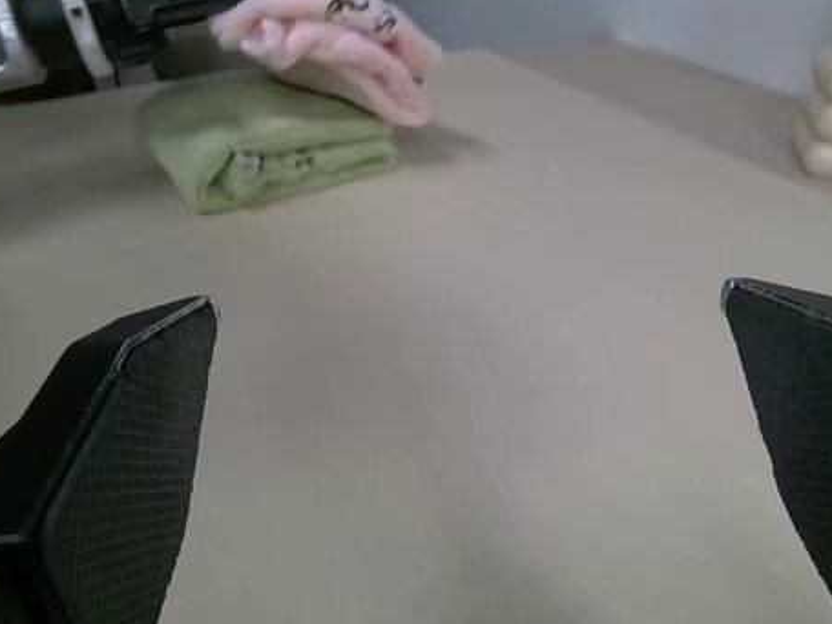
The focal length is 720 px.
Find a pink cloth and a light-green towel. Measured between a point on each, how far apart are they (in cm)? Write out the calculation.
Pink cloth: at (316, 28), depth ≈ 44.5 cm
Light-green towel: at (239, 141), depth ≈ 45.4 cm
Difference in the image plane ≈ 8.5 cm
Depth difference = 45.4 − 44.5 = 0.9 cm
Total distance = √(difference in the image plane² + depth difference²) = √(8.5² + 0.9²) = 8.5 cm
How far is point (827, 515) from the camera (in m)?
0.08
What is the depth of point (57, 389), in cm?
6.9
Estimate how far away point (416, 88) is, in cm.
50.4
